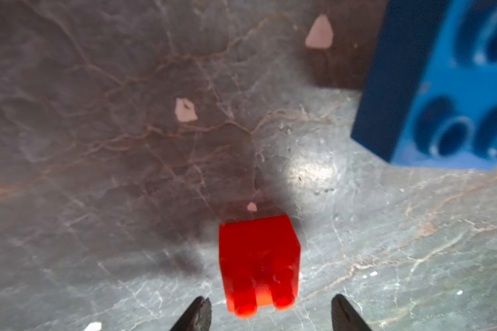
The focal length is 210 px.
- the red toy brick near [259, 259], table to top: 0.024 m
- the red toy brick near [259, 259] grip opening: 0.030 m
